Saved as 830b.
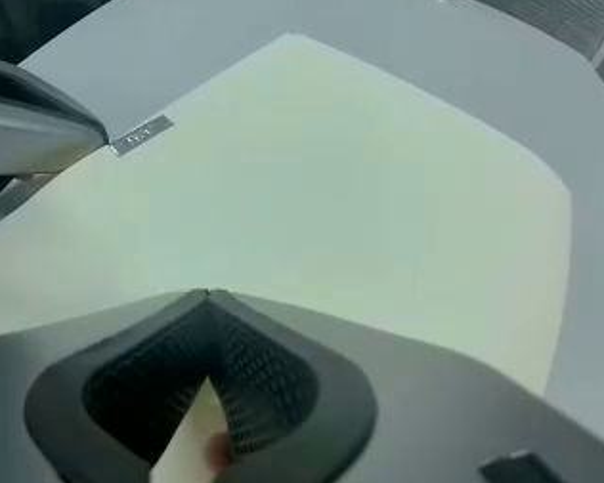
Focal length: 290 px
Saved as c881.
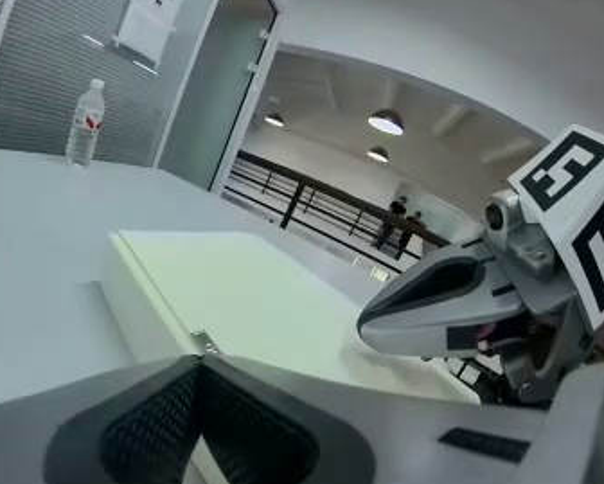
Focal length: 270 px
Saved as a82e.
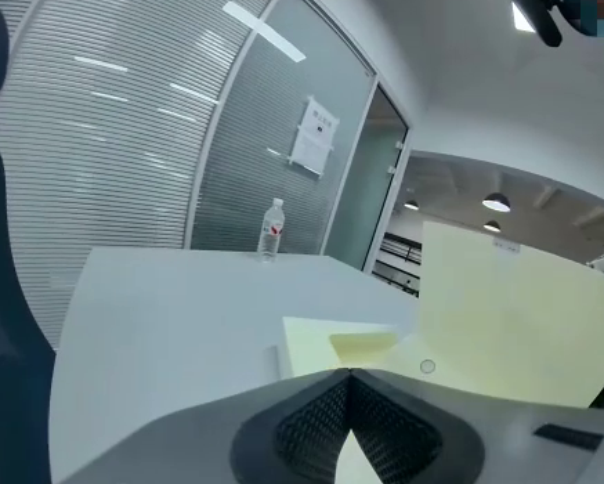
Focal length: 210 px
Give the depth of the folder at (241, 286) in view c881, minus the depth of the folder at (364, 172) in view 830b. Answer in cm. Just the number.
7.6
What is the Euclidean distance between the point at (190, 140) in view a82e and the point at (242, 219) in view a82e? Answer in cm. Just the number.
51.2
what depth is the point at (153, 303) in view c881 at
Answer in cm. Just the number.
15.8
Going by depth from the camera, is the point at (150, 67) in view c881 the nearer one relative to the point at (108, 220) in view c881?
No.
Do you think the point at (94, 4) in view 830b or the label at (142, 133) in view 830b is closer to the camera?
label at (142, 133) in view 830b
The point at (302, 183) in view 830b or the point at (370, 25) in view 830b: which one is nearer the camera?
point at (302, 183) in view 830b
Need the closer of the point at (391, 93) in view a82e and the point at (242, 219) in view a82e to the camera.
point at (242, 219) in view a82e
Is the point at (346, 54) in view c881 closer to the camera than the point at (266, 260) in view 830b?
No.
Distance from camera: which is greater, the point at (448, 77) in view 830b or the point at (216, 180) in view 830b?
point at (448, 77) in view 830b
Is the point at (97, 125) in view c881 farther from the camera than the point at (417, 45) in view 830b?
Yes.
